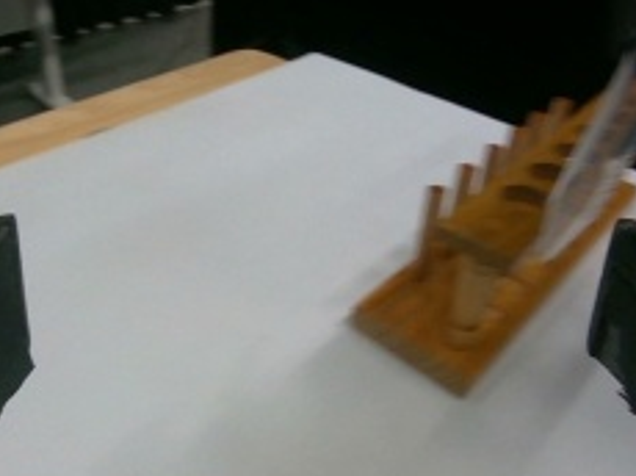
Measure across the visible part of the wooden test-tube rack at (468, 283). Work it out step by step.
Actual size ≈ 14.4 cm
Opposite edges: (395, 352), (577, 140)
Size in pixels = √((577 − 395)² + (352 − 140)²) = 279 px
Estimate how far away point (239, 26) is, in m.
1.533
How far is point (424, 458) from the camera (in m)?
0.257
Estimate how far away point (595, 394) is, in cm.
28.8
